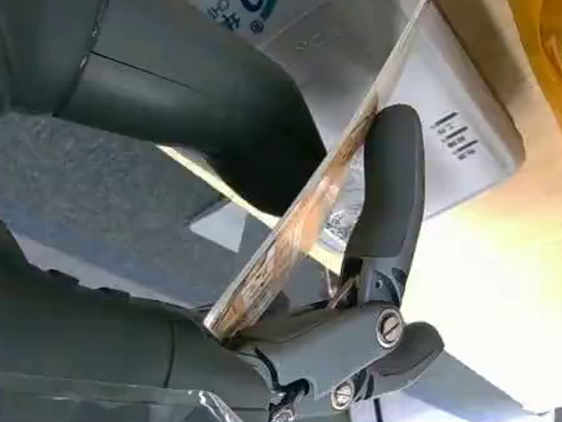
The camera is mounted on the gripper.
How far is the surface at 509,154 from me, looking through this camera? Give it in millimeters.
It's roughly 172 mm from the lens.
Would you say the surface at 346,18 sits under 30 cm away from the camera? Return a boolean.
True
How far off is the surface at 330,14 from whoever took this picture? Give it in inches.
Roughly 5.5 in from the viewpoint.
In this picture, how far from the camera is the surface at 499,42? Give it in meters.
About 0.173 m from the camera.
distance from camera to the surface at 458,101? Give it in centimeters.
It's roughly 15.4 cm from the lens.
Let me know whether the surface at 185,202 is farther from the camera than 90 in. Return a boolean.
False
